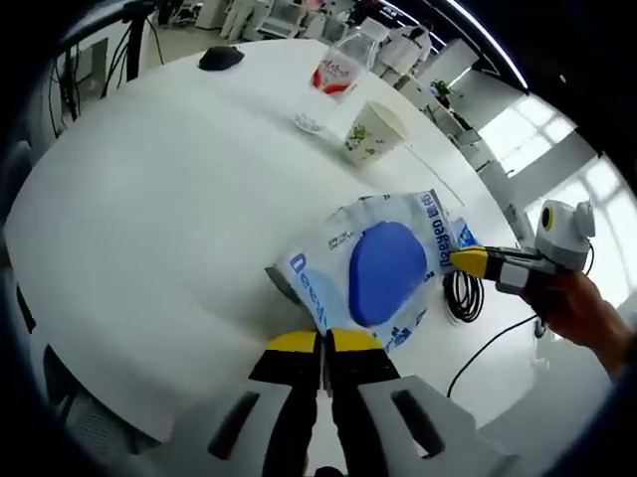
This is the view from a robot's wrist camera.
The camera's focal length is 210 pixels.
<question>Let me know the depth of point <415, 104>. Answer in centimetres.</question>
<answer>233.0 cm</answer>
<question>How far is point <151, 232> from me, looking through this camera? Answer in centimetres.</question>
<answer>12.3 cm</answer>
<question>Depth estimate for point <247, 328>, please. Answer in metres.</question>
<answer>0.136 m</answer>
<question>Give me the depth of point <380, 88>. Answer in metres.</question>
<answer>0.603 m</answer>
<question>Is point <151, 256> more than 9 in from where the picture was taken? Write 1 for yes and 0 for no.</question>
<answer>0</answer>
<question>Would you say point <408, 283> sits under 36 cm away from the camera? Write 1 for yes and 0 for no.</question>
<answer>1</answer>
